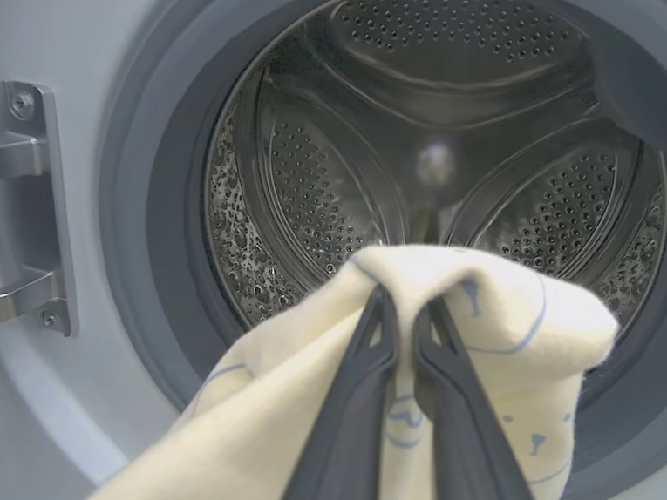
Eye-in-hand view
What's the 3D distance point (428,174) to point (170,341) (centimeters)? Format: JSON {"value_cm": 37.7}
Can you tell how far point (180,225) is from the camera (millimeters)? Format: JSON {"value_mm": 289}
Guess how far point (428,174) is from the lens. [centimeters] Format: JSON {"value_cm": 54.0}
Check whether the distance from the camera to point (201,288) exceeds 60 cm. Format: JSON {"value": false}
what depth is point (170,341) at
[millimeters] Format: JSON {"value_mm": 271}
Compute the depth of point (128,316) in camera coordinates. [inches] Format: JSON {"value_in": 10.5}
